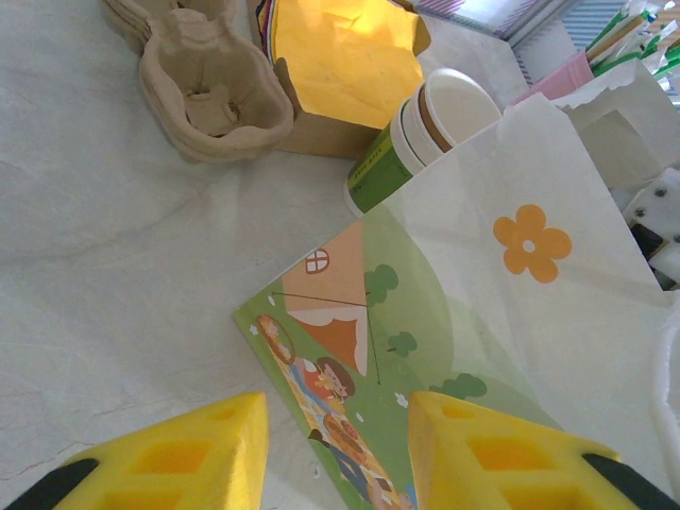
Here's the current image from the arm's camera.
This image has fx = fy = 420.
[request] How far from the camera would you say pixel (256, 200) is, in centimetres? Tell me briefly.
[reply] Pixel (256, 200) appears at a camera distance of 36.9 cm.
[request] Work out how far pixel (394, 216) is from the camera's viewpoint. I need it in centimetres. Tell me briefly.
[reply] Relative to the camera, pixel (394, 216) sits at a depth of 18.1 cm.
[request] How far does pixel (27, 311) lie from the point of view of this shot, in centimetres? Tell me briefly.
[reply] Looking through the camera, pixel (27, 311) is about 25.5 cm away.
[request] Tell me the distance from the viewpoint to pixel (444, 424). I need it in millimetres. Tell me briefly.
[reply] In this image, the depth of pixel (444, 424) is roughly 73 mm.
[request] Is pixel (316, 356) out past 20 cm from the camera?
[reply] Yes
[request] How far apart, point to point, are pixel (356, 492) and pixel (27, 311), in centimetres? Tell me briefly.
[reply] Straight-line distance, pixel (356, 492) to pixel (27, 311): 24.6 cm.
